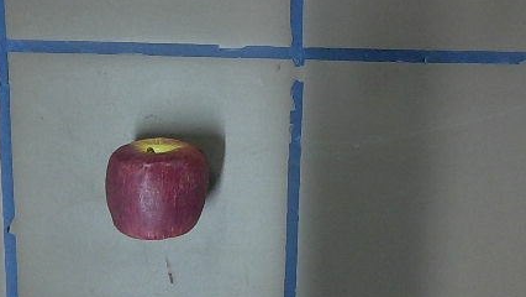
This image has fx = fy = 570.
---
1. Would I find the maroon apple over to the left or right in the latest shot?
left
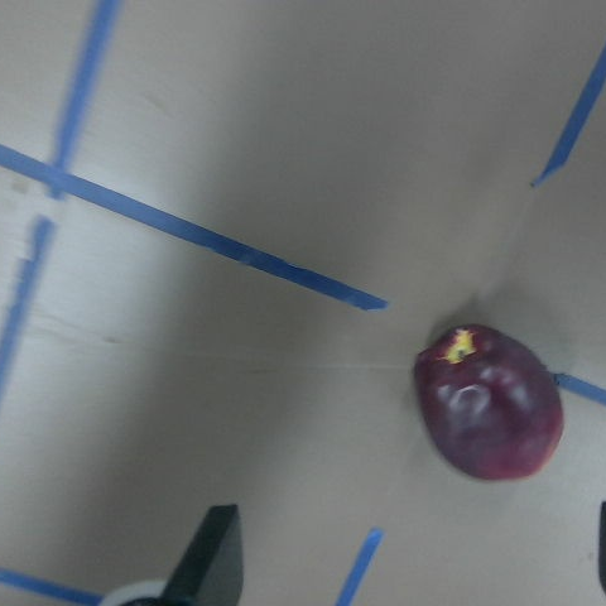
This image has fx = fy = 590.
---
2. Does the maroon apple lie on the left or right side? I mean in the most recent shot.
right
